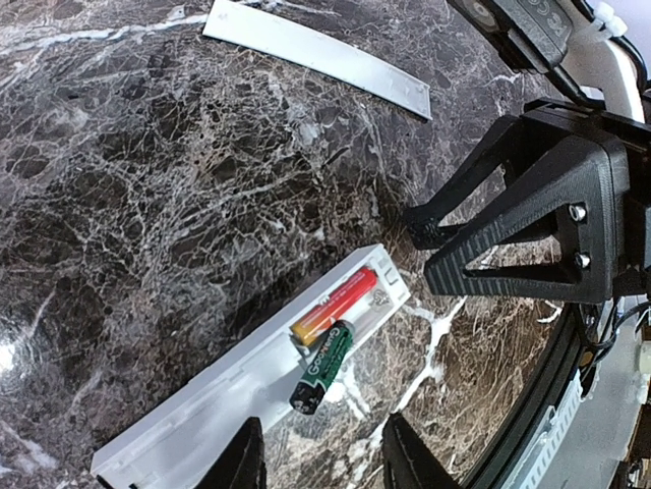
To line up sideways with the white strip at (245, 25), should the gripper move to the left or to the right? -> left
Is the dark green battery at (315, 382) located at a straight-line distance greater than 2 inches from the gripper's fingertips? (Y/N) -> N.
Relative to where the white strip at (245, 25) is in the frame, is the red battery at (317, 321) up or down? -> down
